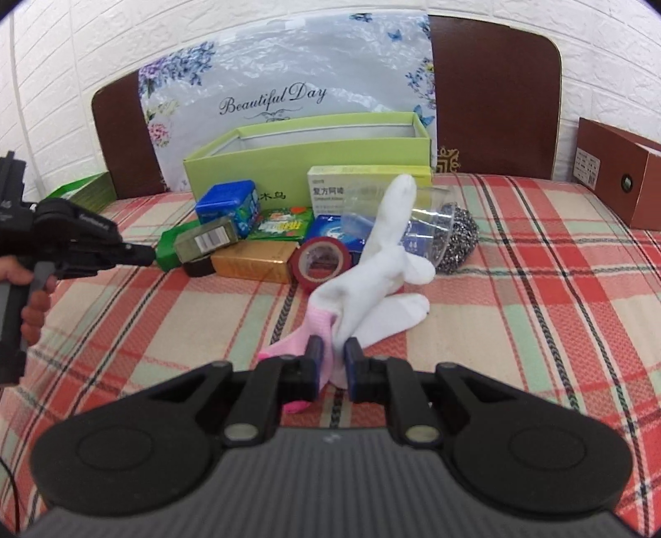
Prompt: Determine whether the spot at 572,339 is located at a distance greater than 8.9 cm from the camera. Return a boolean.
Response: True

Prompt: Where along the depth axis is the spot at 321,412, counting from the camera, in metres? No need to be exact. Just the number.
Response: 0.17

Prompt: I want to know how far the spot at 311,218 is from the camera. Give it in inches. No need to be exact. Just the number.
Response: 12

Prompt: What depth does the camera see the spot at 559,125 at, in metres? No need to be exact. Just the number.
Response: 0.35

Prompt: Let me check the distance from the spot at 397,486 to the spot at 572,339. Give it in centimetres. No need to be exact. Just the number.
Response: 22

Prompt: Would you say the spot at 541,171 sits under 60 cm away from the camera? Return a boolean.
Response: True

